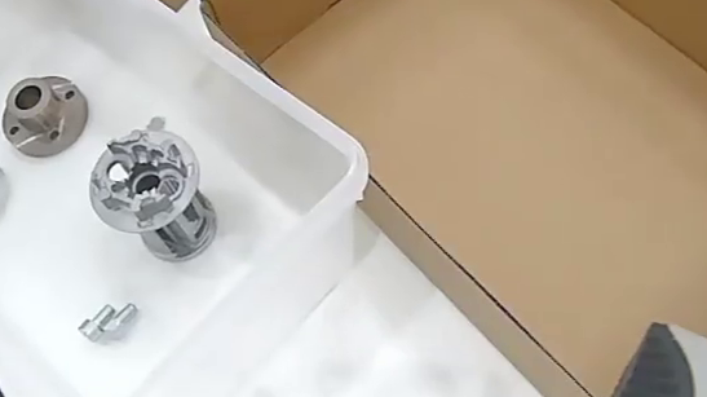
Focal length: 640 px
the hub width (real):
5.1 cm
